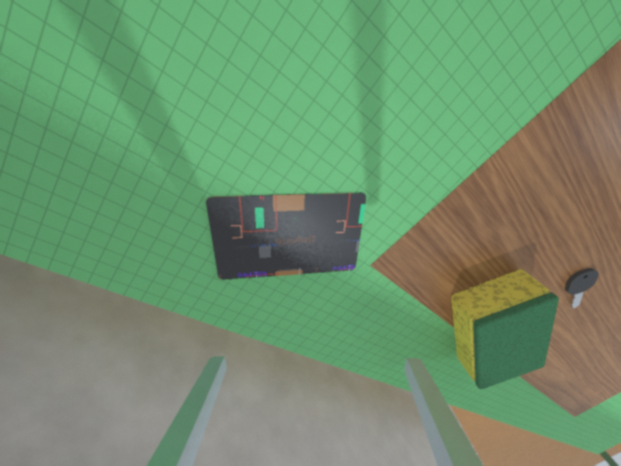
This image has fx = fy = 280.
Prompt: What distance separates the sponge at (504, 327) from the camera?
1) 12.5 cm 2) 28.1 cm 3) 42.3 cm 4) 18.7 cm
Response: 4

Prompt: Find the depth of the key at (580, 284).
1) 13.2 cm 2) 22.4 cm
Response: 2

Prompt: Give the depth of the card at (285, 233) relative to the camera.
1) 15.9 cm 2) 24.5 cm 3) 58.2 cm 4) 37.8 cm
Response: 1

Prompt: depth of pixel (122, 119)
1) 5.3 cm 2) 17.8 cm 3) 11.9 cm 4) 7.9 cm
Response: 3

